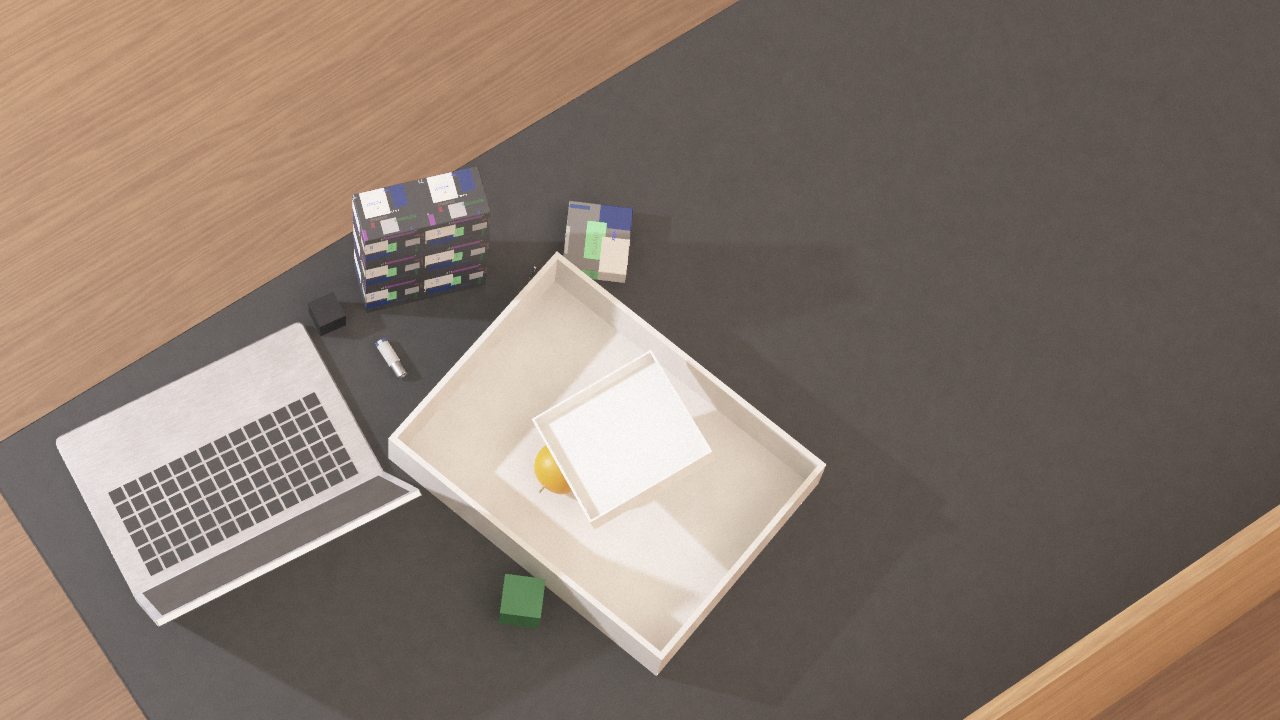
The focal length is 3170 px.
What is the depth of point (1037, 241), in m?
3.810
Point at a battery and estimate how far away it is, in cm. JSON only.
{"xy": [391, 358], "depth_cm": 368.6}
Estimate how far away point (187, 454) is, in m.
3.631
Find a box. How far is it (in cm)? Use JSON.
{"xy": [598, 240], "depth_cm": 373.9}
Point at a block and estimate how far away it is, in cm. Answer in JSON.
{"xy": [522, 601], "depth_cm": 356.9}
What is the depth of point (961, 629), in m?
3.643
